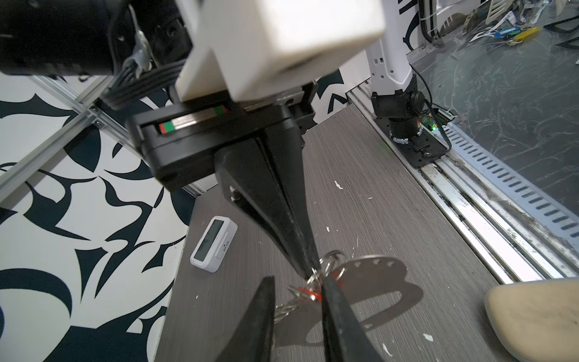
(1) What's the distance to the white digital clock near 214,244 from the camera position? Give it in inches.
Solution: 21.5 in
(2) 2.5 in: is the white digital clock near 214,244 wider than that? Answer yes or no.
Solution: yes
